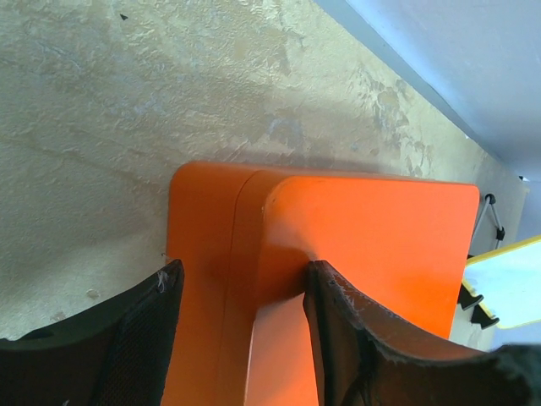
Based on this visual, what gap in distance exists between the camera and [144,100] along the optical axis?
156 mm

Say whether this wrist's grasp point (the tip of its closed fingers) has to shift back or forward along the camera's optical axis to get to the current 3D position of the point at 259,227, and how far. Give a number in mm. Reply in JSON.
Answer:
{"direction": "back", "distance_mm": 22}

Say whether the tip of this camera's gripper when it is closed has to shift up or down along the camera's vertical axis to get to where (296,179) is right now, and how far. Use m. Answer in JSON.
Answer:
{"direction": "up", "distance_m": 0.035}

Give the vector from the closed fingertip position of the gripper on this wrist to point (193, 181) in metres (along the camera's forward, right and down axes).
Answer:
(0.010, -0.026, -0.036)

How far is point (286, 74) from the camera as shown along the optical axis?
212 mm

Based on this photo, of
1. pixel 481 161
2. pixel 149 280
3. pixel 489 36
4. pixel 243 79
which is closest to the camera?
pixel 149 280

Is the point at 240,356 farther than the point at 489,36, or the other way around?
the point at 489,36

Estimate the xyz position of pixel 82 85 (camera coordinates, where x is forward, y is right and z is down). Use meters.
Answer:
(0.139, -0.072, -0.045)

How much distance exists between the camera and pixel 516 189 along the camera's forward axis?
676 millimetres

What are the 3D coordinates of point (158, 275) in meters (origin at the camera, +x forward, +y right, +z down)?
(0.119, -0.037, 0.024)

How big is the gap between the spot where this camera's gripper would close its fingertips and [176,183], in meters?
0.05

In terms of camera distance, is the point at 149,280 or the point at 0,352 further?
the point at 149,280

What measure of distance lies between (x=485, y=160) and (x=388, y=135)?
0.929 feet

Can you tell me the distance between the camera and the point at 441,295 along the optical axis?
24.3cm

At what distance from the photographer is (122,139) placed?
0.15 m

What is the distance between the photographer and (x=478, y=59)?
11.70 inches

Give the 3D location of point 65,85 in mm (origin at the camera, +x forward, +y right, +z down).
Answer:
(134, -76, -44)

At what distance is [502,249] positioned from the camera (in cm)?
39.1

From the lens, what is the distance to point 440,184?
21.0cm

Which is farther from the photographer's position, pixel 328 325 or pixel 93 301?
pixel 93 301

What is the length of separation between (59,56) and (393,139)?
25.6cm

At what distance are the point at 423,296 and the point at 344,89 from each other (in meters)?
0.15

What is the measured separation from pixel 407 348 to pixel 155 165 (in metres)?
0.13

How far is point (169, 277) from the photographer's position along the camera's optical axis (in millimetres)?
123

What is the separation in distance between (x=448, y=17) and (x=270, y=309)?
0.24 meters

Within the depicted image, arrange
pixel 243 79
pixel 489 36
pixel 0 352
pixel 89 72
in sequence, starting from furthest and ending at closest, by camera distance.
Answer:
pixel 489 36
pixel 243 79
pixel 89 72
pixel 0 352

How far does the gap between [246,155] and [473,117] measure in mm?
349
